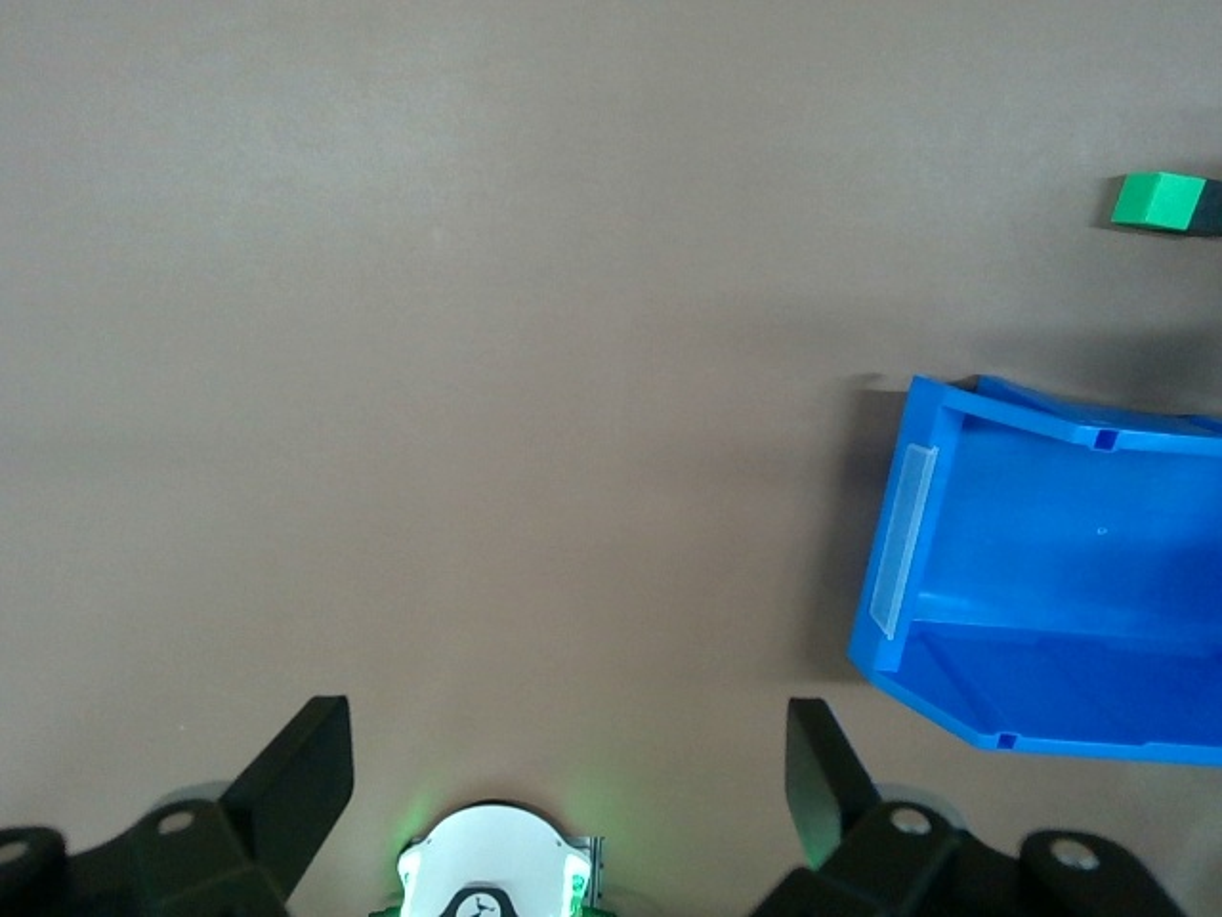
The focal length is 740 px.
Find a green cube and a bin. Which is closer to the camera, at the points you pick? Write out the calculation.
Green cube: pixel (1161, 199), depth: about 50.4 cm
Bin: pixel (898, 554), depth: about 56.2 cm
Comparison: 50.4 < 56.2
Closer: green cube
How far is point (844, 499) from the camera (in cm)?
61.0
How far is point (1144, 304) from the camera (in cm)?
56.3
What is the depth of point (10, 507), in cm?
60.4
